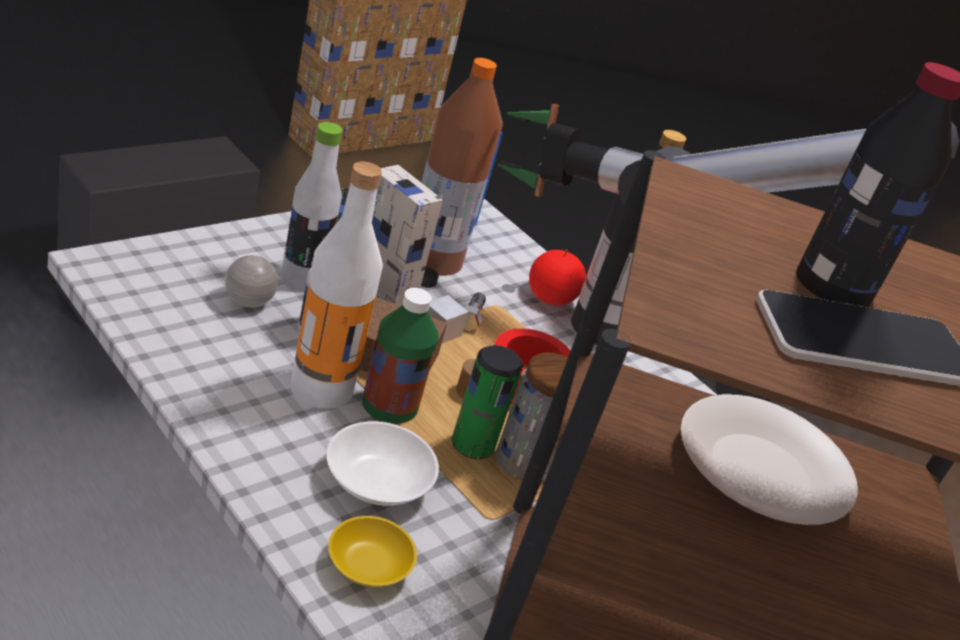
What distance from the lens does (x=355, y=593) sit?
3.431 feet

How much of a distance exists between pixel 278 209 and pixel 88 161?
0.785 m

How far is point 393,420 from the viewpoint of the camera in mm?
1253

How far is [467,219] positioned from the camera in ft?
4.908

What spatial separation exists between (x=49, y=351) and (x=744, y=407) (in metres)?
1.830

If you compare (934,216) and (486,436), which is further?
(934,216)

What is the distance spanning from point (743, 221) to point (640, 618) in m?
0.448

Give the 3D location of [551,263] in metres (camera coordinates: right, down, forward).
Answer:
(0.101, -0.080, 1.507)

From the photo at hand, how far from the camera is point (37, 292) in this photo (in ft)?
8.346

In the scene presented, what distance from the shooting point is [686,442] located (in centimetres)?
95.2

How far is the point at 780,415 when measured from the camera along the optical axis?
3.370ft

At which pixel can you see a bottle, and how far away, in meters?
(340, 300), 1.161 meters

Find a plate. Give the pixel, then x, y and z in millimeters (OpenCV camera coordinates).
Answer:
(769, 459), at (269, 130, 991)

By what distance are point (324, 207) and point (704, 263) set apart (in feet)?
2.186

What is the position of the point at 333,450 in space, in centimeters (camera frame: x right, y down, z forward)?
(-16.0, 14.2, 116.3)

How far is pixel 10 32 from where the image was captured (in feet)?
11.772

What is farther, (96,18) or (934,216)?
(934,216)

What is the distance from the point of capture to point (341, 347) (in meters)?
1.200

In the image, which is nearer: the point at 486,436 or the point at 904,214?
the point at 904,214
